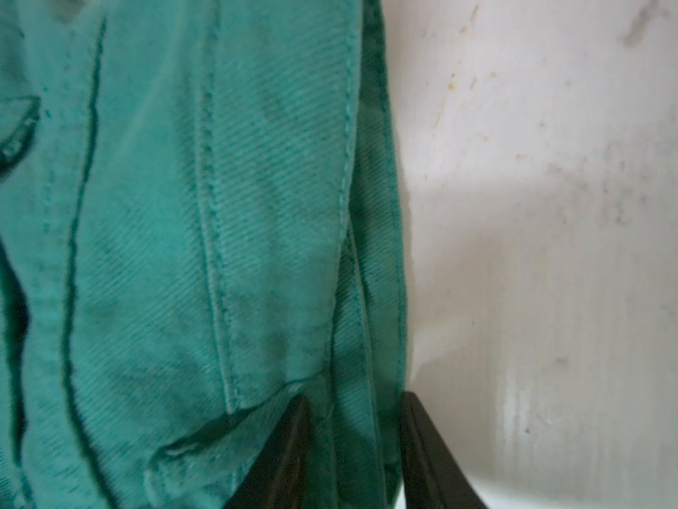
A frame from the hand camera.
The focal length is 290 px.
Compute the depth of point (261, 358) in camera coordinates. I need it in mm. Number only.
90

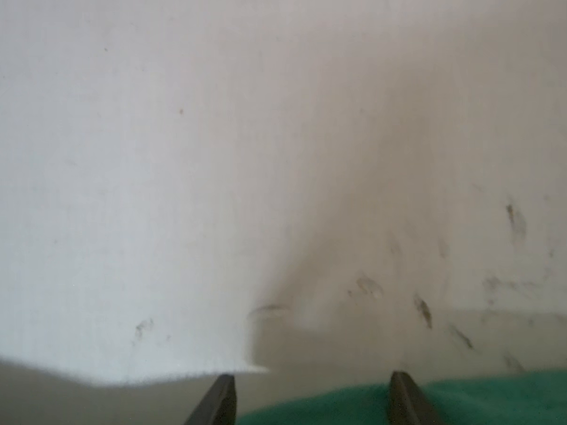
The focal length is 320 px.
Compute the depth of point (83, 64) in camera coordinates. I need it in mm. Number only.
110

